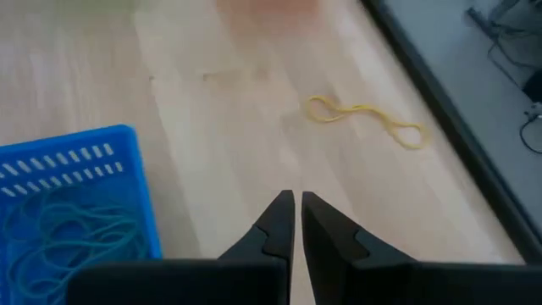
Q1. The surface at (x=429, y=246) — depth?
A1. Approx. 10.4 inches.

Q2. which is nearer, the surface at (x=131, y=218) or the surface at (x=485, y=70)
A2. The surface at (x=131, y=218).

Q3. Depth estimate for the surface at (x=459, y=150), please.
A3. Approx. 12.5 inches.

